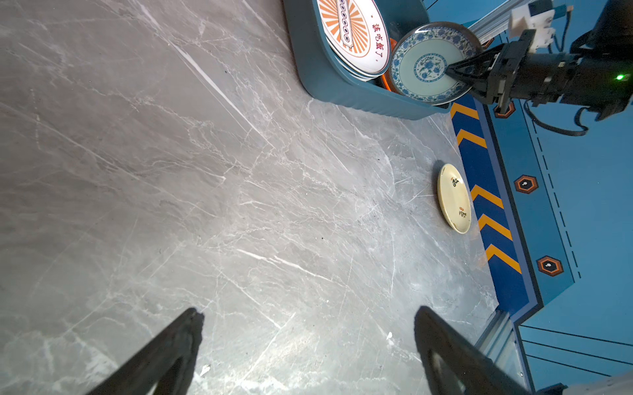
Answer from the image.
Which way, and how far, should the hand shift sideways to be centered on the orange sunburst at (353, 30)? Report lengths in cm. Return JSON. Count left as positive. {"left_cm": -7.5}
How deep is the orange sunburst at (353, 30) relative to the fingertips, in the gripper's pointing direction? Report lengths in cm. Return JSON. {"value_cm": 34.9}
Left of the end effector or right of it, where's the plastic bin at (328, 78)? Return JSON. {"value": "right"}
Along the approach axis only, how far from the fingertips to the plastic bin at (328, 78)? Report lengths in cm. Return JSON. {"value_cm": 23.1}
